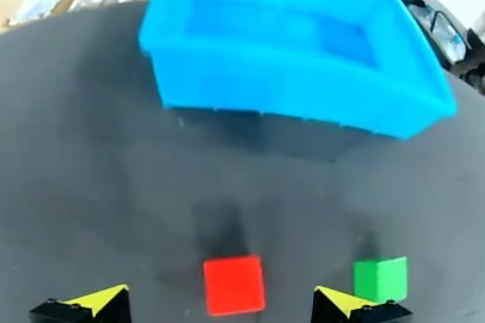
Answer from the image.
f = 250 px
Operator: If a reach ended at the green cube at (381,278) instead of the red cube at (232,278), which way must the arm go to fix it, right or left?
(1) right
(2) left
Robot: 2
Operator: Which one, the green cube at (381,278) or the red cube at (232,278), is not the leftmost of the two?
(1) the red cube
(2) the green cube
Robot: 2
